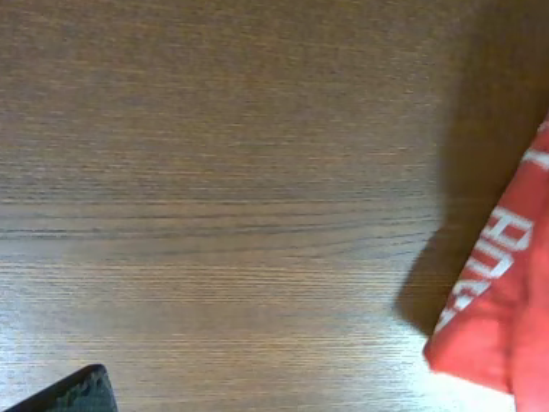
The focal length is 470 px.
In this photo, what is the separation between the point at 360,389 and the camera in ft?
1.01

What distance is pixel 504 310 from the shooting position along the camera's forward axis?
24.9cm

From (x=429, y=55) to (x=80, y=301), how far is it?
0.761ft

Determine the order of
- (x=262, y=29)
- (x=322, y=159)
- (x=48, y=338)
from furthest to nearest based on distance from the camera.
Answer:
(x=48, y=338), (x=322, y=159), (x=262, y=29)

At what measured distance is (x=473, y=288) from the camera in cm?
26.1

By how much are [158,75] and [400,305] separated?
7.52 inches

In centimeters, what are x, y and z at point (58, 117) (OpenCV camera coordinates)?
(-10.2, -4.2, 24.2)

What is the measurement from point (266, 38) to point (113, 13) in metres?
0.07

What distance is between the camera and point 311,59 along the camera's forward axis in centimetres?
23.8

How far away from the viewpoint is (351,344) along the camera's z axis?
0.30 m

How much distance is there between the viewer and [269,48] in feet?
0.77

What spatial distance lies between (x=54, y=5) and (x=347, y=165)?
6.10 inches

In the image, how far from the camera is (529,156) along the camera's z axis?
250 mm

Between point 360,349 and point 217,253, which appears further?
point 360,349

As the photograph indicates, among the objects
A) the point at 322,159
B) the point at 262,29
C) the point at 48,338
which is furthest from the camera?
the point at 48,338

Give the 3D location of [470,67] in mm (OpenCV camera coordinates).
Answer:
(105, -75, 241)

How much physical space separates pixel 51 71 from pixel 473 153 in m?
0.22

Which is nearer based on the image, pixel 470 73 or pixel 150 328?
pixel 470 73

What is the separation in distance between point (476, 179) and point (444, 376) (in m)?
0.14

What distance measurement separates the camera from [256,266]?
274 mm

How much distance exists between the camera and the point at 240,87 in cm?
24.1

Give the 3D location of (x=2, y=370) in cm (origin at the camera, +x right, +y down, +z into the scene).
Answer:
(-15.3, 9.4, 28.8)
